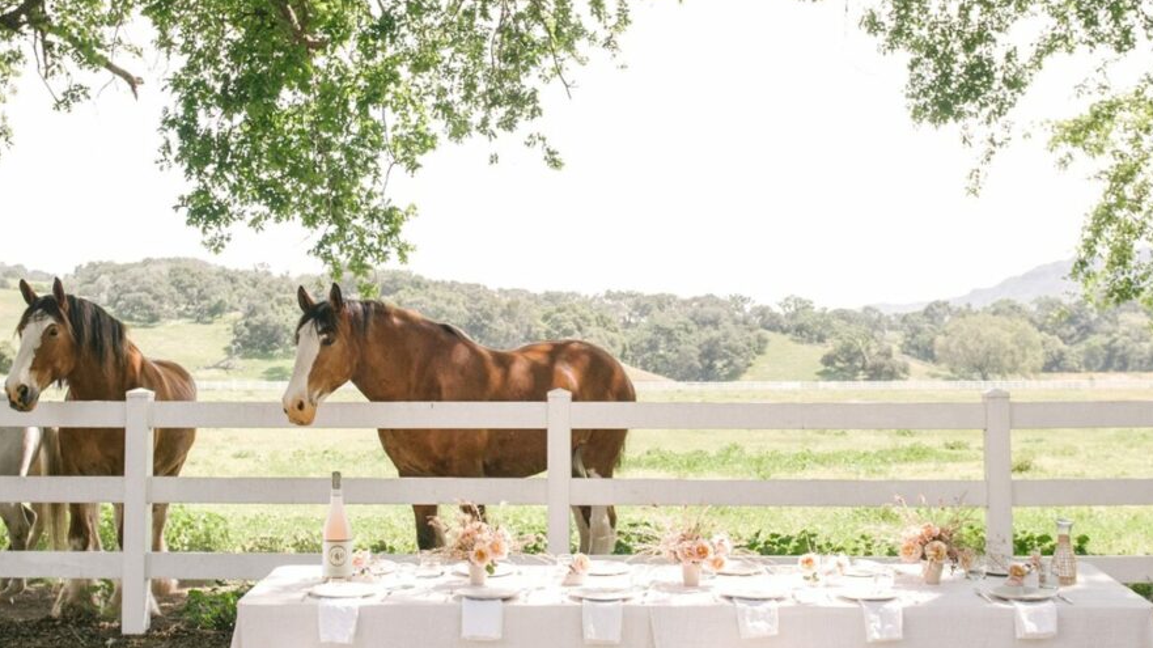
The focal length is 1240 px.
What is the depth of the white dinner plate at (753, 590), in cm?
522.3
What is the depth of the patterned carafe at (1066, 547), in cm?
527.3
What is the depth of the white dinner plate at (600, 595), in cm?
518.8
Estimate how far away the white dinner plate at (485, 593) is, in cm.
518.8
